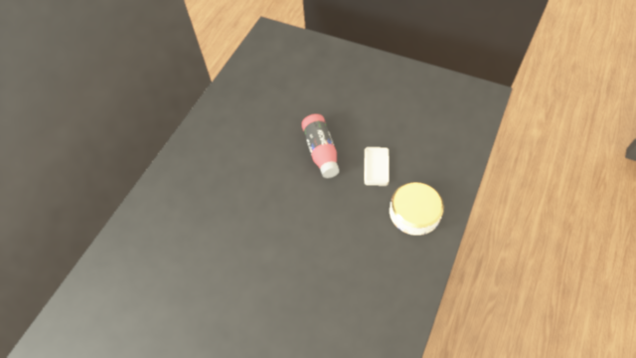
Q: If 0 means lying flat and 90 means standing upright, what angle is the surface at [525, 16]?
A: 90 deg
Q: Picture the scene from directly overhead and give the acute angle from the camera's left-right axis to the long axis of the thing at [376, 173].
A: 87 deg
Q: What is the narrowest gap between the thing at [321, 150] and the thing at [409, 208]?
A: 11 cm
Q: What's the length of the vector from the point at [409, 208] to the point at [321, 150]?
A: 18 cm
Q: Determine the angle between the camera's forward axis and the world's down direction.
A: 31 deg
